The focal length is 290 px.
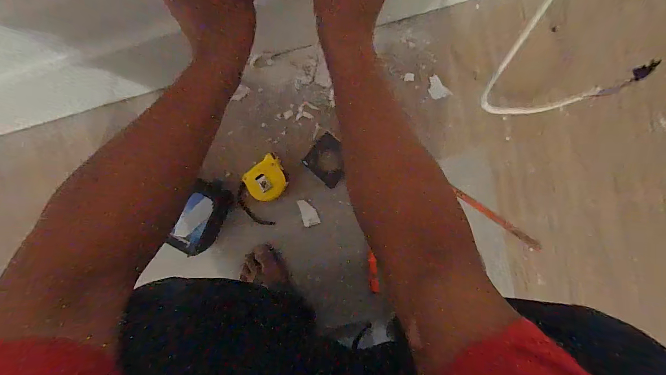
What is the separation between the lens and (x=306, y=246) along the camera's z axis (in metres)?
0.610

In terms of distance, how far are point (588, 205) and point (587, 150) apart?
4.06 inches

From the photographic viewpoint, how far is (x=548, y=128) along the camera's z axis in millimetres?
542

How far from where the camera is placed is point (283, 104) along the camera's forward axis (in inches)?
22.54

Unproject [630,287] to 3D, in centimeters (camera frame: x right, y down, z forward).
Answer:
(60.3, 20.2, 58.6)

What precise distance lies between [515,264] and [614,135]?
292 mm

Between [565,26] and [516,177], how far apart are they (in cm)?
27.7

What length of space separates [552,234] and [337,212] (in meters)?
0.421

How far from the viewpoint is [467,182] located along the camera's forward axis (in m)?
0.570

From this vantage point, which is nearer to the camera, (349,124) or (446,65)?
(349,124)

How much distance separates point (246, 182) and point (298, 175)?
10.4 centimetres

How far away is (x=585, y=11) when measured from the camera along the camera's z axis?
506mm

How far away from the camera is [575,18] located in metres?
0.508

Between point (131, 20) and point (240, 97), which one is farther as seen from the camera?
point (240, 97)

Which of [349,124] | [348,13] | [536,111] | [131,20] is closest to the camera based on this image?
[348,13]

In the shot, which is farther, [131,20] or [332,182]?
[332,182]

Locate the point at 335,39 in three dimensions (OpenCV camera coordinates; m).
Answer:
(0.002, -0.149, 0.293)

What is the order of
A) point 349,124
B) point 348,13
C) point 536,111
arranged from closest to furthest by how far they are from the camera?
point 348,13 → point 349,124 → point 536,111

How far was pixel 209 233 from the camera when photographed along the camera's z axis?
0.574 metres

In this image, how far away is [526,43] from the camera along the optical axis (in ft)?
1.736

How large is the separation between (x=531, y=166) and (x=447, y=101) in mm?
208

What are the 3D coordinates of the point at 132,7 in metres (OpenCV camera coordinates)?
(-0.263, -0.236, 0.379)

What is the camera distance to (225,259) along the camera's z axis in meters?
0.593
